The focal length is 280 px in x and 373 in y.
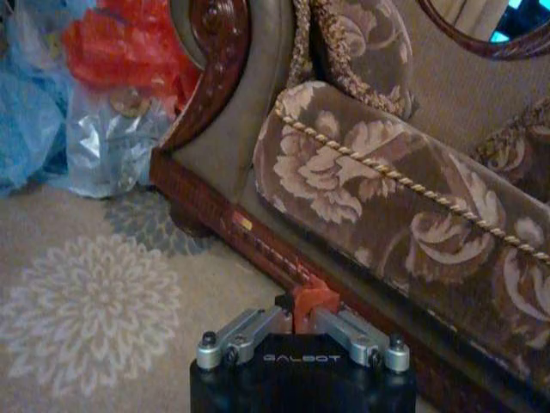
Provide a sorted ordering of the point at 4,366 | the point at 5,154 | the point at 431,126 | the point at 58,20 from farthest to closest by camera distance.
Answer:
the point at 431,126, the point at 58,20, the point at 5,154, the point at 4,366

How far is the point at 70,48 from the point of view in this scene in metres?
0.75

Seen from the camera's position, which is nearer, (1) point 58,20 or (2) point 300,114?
(2) point 300,114

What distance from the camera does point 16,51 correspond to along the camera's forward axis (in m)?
0.73

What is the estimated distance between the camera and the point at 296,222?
60.9cm

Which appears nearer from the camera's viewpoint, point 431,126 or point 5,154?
point 5,154

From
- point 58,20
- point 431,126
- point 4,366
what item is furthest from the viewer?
point 431,126

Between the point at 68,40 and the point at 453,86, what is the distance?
4.528ft

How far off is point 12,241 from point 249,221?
0.53 metres

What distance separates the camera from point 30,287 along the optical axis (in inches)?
22.40

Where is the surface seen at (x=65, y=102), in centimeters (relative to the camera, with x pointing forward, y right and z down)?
(73.5, -56.6, -21.1)

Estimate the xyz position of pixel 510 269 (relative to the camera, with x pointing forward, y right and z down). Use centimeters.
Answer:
(49.5, 41.0, 8.1)

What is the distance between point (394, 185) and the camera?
1.734 ft

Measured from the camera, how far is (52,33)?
79.7 cm

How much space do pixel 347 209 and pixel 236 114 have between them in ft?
1.01

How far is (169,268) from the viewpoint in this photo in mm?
743

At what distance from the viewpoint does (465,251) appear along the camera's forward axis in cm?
51.1

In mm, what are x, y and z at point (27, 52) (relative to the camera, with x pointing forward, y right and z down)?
(729, -658, -305)

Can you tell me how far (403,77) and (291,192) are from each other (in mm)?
344

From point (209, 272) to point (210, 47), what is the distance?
43.8 cm

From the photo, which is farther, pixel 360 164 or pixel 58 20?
pixel 58 20

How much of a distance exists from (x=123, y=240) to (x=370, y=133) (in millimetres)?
648

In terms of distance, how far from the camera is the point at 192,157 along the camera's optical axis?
74.2cm
